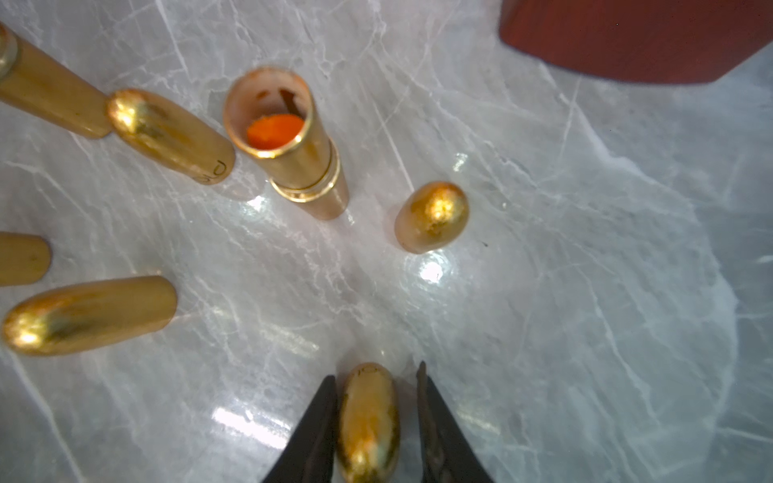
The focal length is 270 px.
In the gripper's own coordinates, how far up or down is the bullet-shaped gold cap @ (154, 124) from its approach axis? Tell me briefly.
Moving 8.0 cm up aligns it.
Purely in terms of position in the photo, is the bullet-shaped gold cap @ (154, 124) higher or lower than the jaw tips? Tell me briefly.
The bullet-shaped gold cap @ (154, 124) is higher in the photo.
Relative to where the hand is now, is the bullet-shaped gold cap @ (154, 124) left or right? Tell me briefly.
Left.
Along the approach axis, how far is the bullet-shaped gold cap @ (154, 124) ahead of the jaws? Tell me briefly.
1.8 cm along the approach axis.
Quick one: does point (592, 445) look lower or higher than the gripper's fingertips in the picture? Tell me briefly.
Point (592, 445) is lower in the picture.
